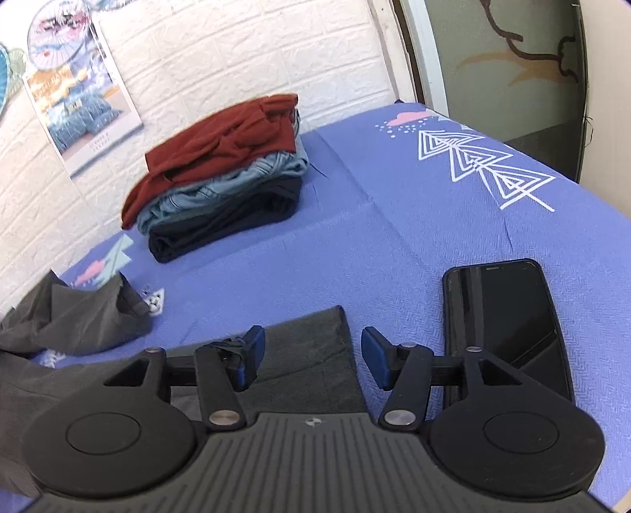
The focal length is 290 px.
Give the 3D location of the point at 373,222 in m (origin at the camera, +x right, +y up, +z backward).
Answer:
(0.051, 0.031, -0.261)

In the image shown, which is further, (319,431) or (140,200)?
(140,200)

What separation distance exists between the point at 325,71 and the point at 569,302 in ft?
1.72

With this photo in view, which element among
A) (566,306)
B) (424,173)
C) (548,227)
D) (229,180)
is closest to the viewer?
(566,306)

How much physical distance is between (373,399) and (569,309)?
132 mm

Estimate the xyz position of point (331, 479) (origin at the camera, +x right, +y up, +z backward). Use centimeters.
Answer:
(0.3, -3.7, -4.0)

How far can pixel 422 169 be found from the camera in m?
0.29

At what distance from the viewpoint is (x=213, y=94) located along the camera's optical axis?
0.46 m

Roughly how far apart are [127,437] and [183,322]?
22.5cm

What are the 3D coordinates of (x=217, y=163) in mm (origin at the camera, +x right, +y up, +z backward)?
(-106, 101, -302)

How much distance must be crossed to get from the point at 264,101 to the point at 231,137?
61mm

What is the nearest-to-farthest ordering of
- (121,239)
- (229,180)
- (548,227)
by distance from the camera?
(548,227) → (229,180) → (121,239)

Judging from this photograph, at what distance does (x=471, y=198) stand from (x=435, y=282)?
99 millimetres

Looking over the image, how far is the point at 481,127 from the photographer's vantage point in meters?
0.59

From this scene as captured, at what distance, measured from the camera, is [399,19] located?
0.42 meters

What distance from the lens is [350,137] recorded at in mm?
402

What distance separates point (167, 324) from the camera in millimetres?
255

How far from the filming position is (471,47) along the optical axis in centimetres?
46.7

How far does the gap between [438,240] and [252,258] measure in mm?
169

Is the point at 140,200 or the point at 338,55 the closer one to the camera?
the point at 140,200

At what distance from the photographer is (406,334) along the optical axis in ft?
0.56

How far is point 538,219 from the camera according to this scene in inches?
7.44
